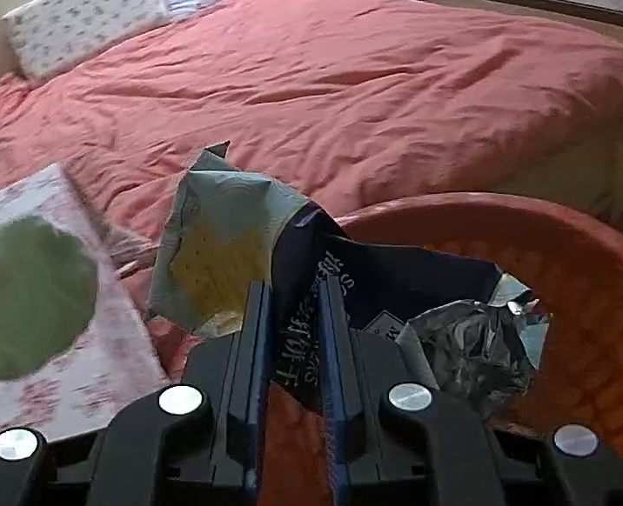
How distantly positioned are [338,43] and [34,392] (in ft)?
4.109

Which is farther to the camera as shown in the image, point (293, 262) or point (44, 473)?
point (293, 262)

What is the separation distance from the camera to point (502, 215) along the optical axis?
31.9 centimetres

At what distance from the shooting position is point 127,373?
0.966 feet

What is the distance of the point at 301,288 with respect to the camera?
12.1 cm

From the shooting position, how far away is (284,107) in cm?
112.4

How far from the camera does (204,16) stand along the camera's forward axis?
1.949 meters

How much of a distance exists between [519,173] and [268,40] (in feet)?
3.186

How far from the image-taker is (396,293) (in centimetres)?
12.3

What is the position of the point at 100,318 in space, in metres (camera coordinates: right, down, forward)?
(-0.139, 0.047, 0.337)

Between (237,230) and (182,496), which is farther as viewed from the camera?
(237,230)

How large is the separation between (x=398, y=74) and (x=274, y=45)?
1.773 ft

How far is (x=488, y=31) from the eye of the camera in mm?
1123

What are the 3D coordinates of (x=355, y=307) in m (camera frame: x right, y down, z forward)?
(0.010, 0.013, 0.124)

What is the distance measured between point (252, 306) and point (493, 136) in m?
0.812

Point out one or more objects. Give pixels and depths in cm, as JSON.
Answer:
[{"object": "orange basket", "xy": [621, 336], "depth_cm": 27.5}]

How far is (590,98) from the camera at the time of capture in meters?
0.891

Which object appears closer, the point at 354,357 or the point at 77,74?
the point at 354,357
